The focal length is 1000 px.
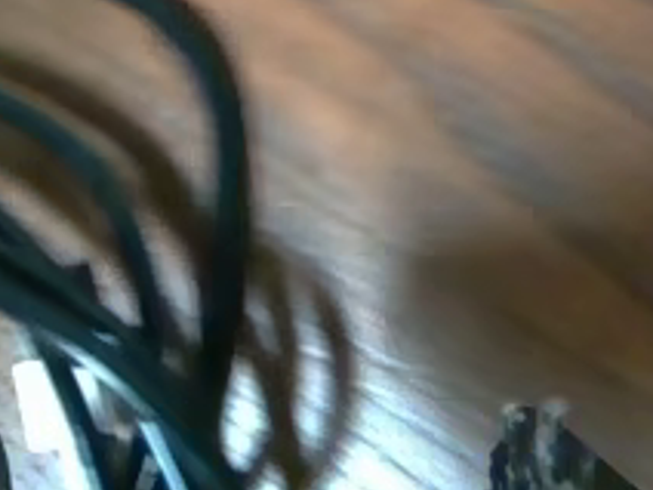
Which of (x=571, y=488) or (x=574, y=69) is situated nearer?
(x=571, y=488)

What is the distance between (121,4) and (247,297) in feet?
0.167

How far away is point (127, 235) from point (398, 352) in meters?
0.045

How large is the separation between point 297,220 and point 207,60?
0.093 ft

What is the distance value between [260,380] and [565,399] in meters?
0.042

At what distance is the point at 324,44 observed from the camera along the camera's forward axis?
0.145m

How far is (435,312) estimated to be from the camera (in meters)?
0.139

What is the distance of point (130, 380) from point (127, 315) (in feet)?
0.063

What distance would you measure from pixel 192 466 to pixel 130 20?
6.9cm

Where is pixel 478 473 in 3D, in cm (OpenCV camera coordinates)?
(2.0, 3.0, 13.7)

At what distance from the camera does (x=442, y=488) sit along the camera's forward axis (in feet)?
0.455

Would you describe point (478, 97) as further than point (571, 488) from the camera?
Yes

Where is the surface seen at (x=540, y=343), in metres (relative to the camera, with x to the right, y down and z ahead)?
(0.027, 0.013, 0.135)

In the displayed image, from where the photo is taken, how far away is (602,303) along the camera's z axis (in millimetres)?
132

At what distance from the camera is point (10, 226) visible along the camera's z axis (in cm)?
15.7

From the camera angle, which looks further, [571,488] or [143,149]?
[143,149]

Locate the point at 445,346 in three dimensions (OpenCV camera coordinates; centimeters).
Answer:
(1.6, 1.3, 13.9)

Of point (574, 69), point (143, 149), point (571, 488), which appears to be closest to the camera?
point (571, 488)

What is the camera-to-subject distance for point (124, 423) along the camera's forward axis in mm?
148

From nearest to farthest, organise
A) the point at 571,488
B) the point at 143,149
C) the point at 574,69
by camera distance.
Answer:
the point at 571,488, the point at 574,69, the point at 143,149

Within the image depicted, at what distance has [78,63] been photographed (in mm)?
158

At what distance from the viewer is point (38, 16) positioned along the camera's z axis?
0.160m

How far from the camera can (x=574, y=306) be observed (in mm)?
133
